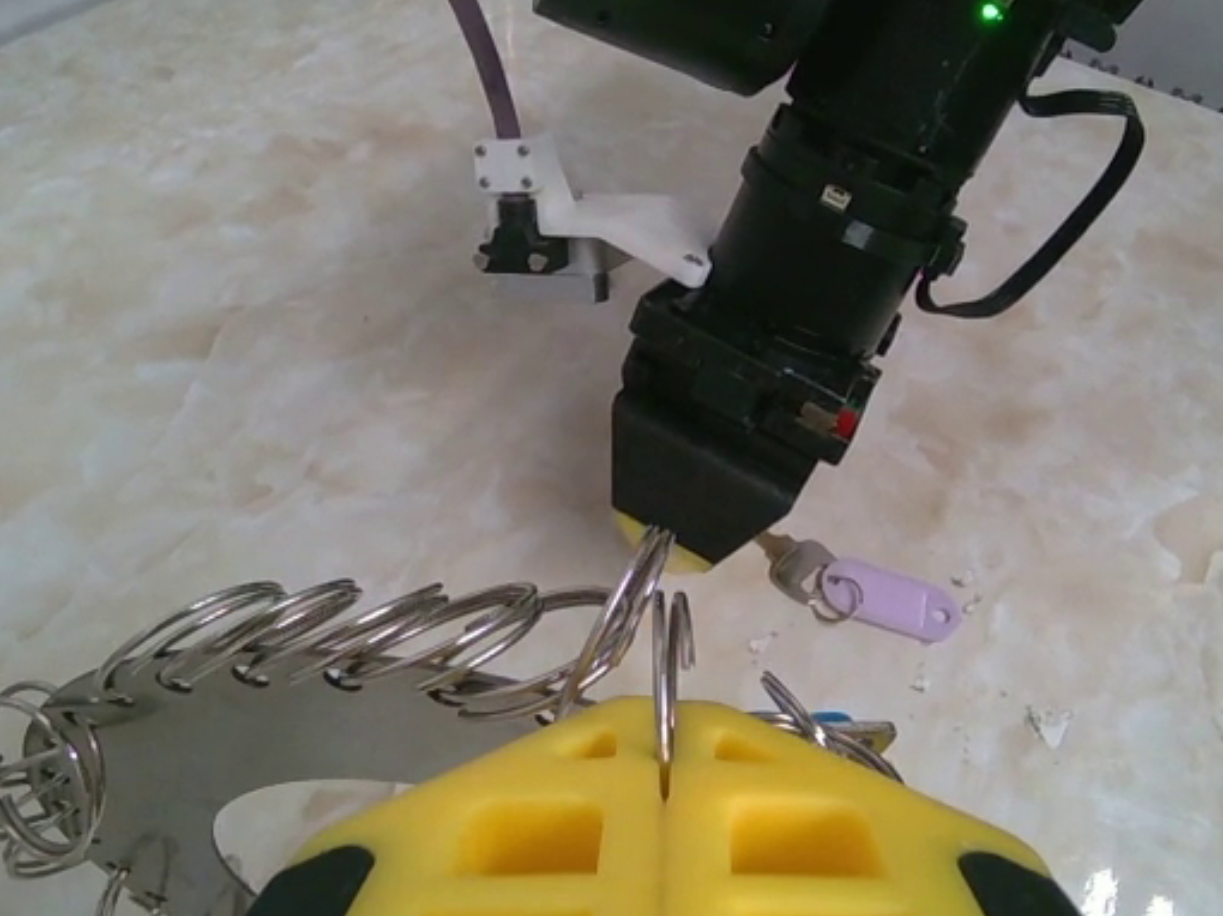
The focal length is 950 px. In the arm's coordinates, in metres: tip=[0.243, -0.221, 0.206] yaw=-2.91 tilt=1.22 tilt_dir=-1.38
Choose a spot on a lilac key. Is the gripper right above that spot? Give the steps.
Lilac key: at (890, 600)
Going straight down, the gripper lands: below the image
Gap right in the image ≈ 0.099 m
Gap up in the image ≈ 0.139 m
Image right, in the arm's axes = (cos(yaw), sin(yaw)) = (cos(-2.91), sin(-2.91)) = (-0.973, -0.230)
Image up, in the arm's axes = (-sin(yaw), cos(yaw)) = (0.230, -0.973)
Move = gap right × image right + gap up × image up = 0.099 × (-0.973, -0.230) + 0.139 × (0.230, -0.973) = (-0.064, -0.158) m
Target = tip + move = (0.243, -0.221) + (-0.064, -0.158) = (0.179, -0.379) m
Length of the move = √((-0.064)² + (-0.158)²) = 0.170 m
Lined up (within 0.02 m)? 0.170 ≥ 0.02, so no
